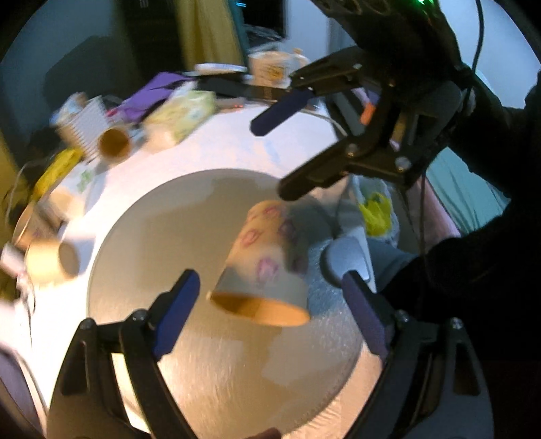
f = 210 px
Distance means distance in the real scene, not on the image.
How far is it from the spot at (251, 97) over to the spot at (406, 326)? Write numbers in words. four hundred sixty-four millimetres
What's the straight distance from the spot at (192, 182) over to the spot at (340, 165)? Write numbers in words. two hundred seventeen millimetres
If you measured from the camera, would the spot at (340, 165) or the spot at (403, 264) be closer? the spot at (340, 165)
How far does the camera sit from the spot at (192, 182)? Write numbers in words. two hundred sixty-six millimetres
